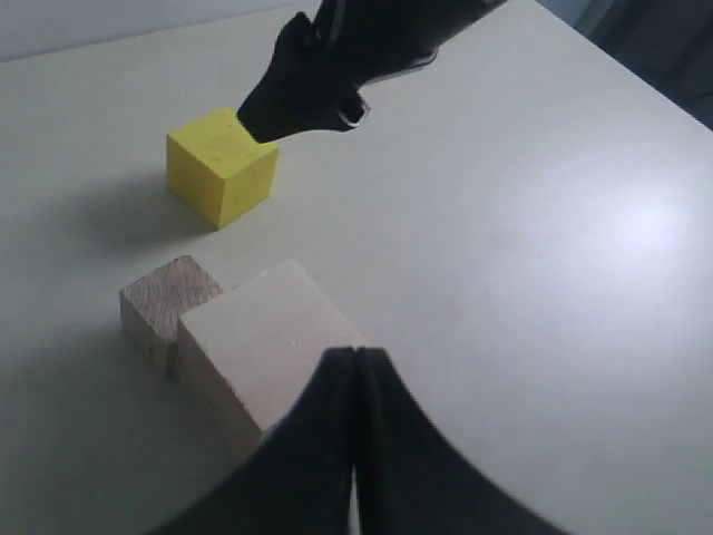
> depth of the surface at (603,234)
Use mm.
About 559 mm
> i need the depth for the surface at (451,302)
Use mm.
About 456 mm
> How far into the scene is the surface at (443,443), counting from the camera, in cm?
About 8.1 cm
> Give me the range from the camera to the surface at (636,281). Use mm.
About 530 mm
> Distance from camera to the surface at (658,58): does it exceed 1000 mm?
Yes
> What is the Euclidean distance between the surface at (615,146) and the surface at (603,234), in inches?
About 6.4 in
